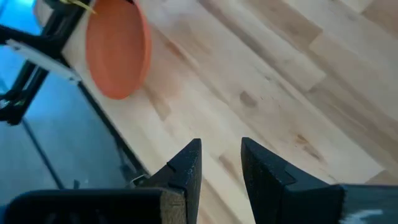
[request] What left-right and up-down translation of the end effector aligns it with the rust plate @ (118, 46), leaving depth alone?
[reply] Left: 19.7 centimeters, up: 3.7 centimeters
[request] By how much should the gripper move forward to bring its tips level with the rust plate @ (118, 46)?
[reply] 37.1 centimeters
